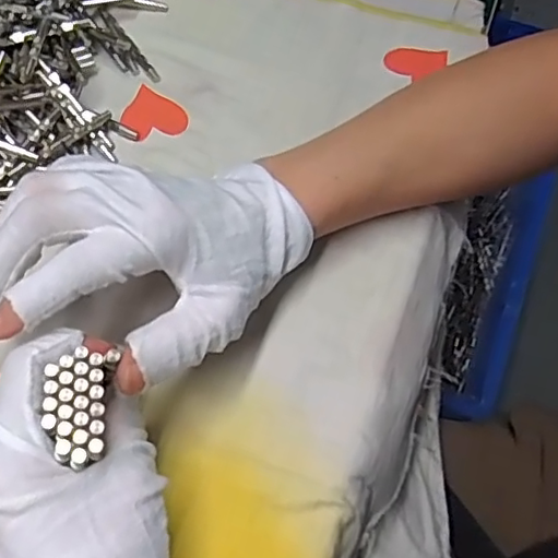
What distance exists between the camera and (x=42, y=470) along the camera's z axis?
209mm

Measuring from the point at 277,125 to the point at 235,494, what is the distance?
0.204 m

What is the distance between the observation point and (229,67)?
379mm

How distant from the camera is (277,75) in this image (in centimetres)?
38.2

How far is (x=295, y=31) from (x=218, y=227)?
0.671ft

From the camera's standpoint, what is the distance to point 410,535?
13.82 inches

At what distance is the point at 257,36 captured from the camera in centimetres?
39.6

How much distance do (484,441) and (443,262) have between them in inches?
6.80

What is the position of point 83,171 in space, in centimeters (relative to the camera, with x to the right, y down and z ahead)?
(-8.0, -4.4, 25.1)

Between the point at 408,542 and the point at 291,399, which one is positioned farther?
the point at 408,542

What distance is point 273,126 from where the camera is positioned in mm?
369

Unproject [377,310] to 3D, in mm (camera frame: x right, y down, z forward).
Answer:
(45, 14, 314)

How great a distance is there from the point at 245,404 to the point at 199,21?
25.5 cm

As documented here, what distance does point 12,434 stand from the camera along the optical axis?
0.684 feet

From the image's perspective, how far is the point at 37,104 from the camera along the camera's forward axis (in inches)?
13.39

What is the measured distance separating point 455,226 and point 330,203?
95mm

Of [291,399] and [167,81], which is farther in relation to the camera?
[167,81]

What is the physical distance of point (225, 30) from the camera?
39.9cm

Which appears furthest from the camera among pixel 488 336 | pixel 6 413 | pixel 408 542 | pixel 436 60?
pixel 488 336

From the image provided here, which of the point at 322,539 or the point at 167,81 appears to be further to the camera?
the point at 167,81

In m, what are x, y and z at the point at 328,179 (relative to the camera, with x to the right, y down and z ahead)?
(0.022, -0.046, 0.294)

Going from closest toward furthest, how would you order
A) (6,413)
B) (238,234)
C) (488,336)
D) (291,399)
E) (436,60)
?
(6,413)
(238,234)
(291,399)
(436,60)
(488,336)
